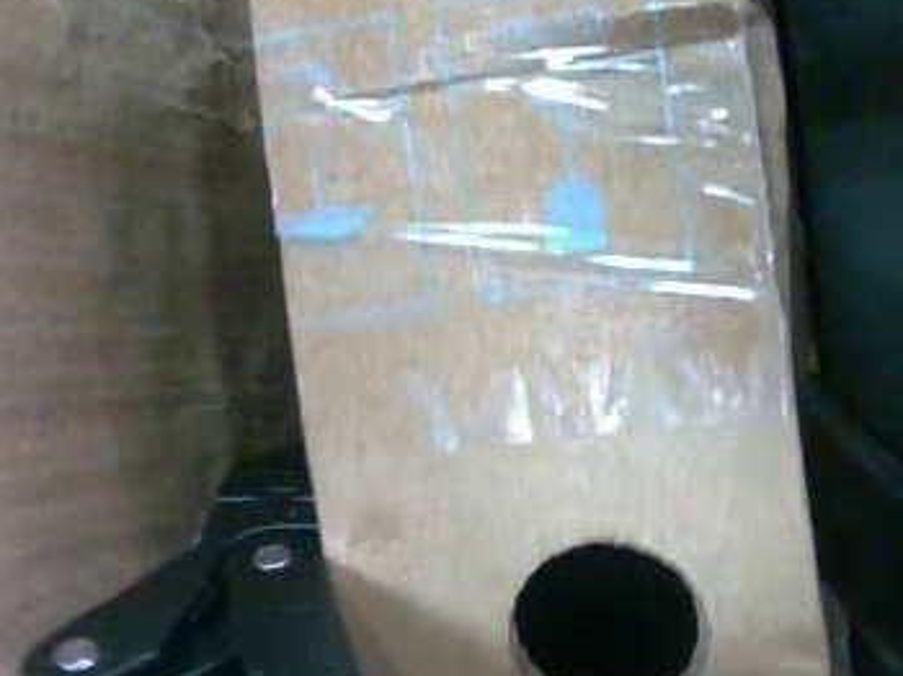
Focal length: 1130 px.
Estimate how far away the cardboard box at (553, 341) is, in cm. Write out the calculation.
Physical size ≈ 5.5 cm
Edge pixels: (297, 370), (786, 316)
Size in pixels = √((786 - 297)² + (370 - 316)²) = 492 px
Depth = focal length · physical size / size in pixels = 1130 · 5.5 / 492 = 12.6 cm
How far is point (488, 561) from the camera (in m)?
0.126
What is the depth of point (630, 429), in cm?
12.3
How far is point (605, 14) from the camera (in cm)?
12.1
